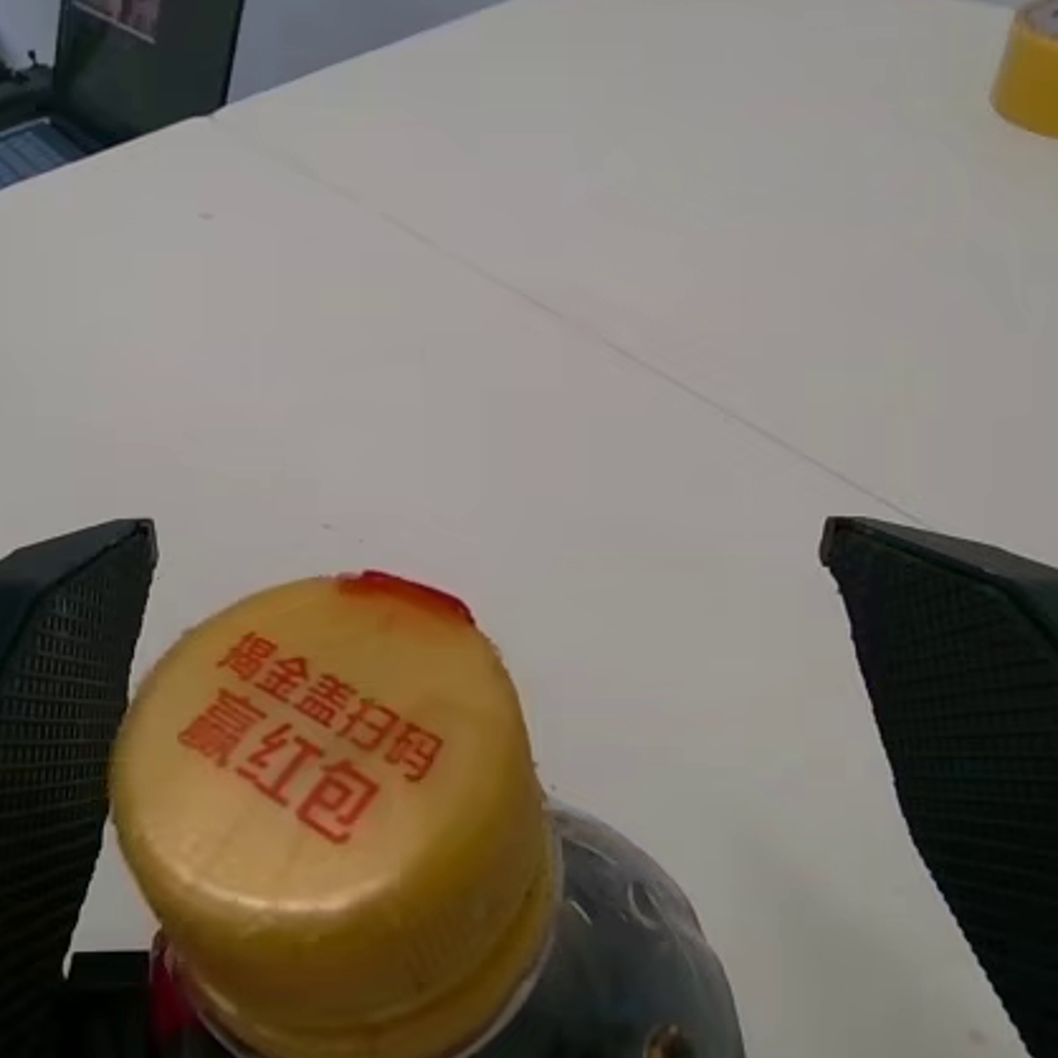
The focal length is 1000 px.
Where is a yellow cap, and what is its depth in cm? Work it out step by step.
Position in the image: (330, 808)
Edges: (137, 878), (535, 778)
Apparent size = √((535 − 137)² + (878 − 778)²) = 410 px
True size ≈ 2.7 cm
Distance = focal length × true size ÷ apparent size = 1000 × 2.7 ÷ 410 = 6.6 cm
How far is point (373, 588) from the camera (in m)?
0.080
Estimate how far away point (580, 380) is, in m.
0.368
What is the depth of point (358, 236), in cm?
47.9
